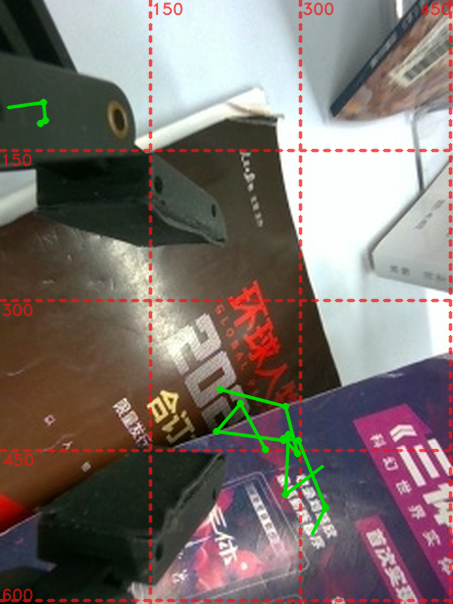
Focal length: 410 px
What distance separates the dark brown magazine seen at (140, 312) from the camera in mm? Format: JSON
{"estimate_mm": 156}
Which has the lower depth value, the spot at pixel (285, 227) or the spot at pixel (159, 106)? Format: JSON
{"estimate": "spot at pixel (159, 106)"}
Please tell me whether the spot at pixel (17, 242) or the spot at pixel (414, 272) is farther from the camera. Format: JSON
{"estimate": "spot at pixel (414, 272)"}
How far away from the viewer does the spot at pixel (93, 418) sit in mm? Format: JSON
{"estimate_mm": 155}
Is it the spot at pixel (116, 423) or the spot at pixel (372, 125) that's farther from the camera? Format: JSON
{"estimate": "spot at pixel (372, 125)"}
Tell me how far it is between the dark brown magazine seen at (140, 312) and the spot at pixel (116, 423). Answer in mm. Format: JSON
{"estimate_mm": 46}
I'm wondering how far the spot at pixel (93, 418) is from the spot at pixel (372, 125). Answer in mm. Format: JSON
{"estimate_mm": 195}
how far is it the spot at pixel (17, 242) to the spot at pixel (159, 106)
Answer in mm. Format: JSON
{"estimate_mm": 69}
